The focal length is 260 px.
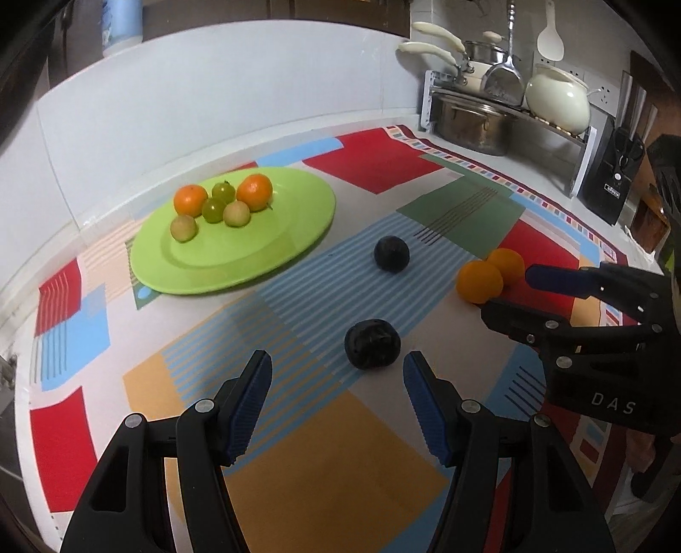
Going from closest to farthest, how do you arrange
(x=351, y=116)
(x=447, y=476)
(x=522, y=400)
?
(x=447, y=476)
(x=522, y=400)
(x=351, y=116)

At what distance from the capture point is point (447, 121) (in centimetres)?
45.4

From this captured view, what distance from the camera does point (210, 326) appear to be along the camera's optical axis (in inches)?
6.56

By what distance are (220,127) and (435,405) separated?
38.7cm

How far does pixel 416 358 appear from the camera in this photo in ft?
0.342

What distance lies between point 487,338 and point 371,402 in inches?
3.64

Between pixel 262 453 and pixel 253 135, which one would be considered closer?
pixel 262 453

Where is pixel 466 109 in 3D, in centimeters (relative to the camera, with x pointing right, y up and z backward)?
(26.7, 37.1, -40.0)

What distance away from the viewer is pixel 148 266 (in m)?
0.187

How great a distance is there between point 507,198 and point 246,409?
0.395m

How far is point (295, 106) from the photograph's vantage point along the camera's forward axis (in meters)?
0.338

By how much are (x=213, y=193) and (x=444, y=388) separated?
28.9cm

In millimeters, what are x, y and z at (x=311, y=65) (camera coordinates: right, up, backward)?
(-41, 355, -302)

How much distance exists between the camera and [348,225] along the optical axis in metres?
0.243

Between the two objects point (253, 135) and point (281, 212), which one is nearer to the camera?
point (281, 212)

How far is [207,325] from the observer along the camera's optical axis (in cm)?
16.7

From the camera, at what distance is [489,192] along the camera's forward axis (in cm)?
31.2
